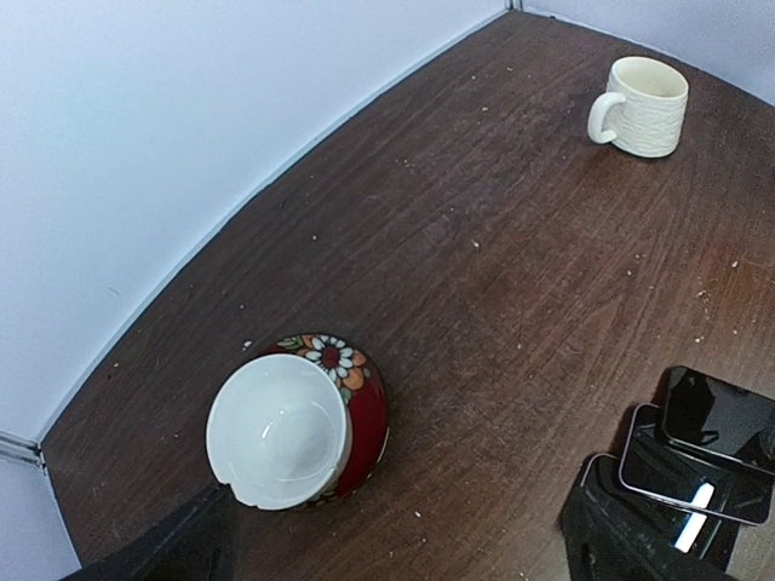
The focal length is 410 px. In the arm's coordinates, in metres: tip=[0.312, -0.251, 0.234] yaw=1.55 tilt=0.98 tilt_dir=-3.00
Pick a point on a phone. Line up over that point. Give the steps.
Phone: pixel (717, 420)
Going straight down, the gripper lands at: (472, 518)
Offset right in the image ≈ 0.206 m
Offset up in the image ≈ 0.045 m
Image right, in the arm's axes = (cos(yaw), sin(yaw)) = (cos(1.55), sin(1.55)) = (0.021, 1.000)
Image up, in the arm's axes = (-sin(yaw), cos(yaw)) = (-1.000, 0.021)
Move = offset right × image right + offset up × image up = 0.206 × (0.021, 1.000) + 0.045 × (-1.000, 0.021) = (-0.041, 0.207) m
Target = tip + move = (0.312, -0.251) + (-0.041, 0.207) = (0.271, -0.044) m
Distance to move = √((-0.041)² + 0.207²) = 0.211 m
Lined up already (within 0.02 m)? 0.211 ≥ 0.02, so no
